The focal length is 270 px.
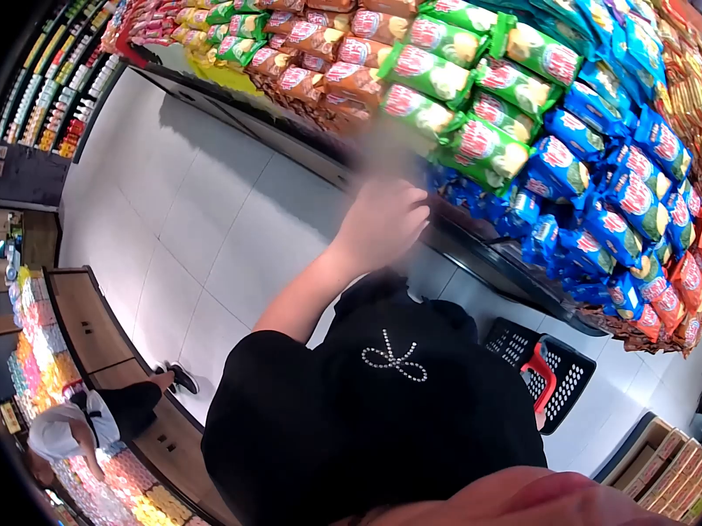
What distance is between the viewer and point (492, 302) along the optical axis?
1.23 m

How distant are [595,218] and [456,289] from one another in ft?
3.72

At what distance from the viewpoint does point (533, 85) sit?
0.20 metres

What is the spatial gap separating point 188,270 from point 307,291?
1.76 metres

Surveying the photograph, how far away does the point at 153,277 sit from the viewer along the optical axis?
1782 mm

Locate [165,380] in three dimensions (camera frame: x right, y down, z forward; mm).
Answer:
(-1527, 943, 1646)

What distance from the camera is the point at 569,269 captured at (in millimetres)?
341

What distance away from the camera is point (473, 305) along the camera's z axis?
1.25m

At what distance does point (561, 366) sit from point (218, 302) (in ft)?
6.62

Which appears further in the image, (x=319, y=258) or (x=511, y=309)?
(x=511, y=309)

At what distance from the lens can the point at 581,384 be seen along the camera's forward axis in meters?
0.74

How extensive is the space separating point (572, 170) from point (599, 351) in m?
1.79

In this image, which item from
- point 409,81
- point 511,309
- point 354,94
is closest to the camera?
point 409,81

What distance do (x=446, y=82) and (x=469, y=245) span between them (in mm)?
1171

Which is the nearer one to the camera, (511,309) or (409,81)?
(409,81)

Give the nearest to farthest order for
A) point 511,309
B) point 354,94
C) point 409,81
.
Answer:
point 409,81
point 354,94
point 511,309

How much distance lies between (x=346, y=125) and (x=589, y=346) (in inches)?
75.27

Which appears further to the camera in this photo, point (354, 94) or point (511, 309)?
point (511, 309)

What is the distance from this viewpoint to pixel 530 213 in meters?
0.34

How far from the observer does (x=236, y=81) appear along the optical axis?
0.49 metres

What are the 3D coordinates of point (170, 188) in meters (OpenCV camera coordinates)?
(-1.429, -0.562, 1.709)

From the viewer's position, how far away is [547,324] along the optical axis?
1.16 metres

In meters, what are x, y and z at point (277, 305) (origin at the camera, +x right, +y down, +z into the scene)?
(-0.098, 0.057, 0.348)
